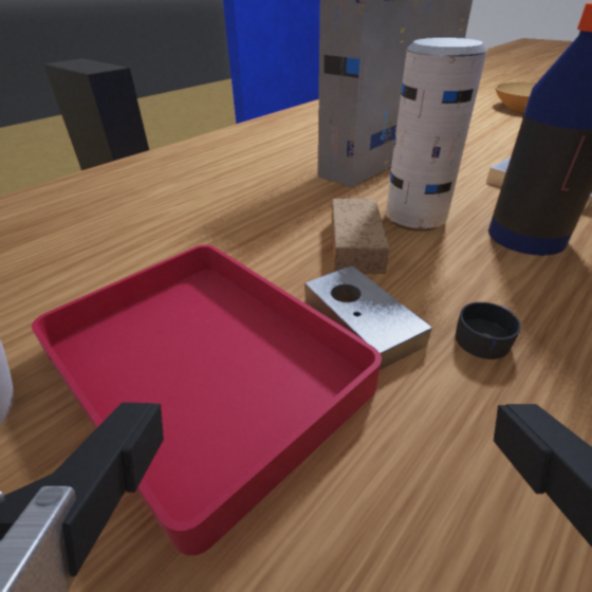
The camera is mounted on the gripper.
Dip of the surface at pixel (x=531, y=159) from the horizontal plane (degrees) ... 90
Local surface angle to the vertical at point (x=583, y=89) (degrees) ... 28
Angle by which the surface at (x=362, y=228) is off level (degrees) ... 0
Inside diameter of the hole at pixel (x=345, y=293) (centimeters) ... 1.9
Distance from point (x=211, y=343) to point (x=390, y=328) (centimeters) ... 10.4
